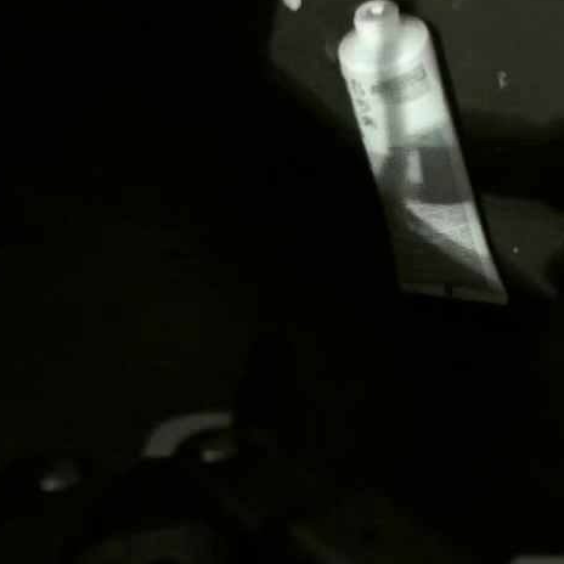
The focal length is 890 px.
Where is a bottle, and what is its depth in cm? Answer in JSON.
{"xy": [388, 58], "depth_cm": 29.8}
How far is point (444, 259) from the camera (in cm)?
36.2
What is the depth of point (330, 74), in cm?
33.8
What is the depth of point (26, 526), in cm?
9.9
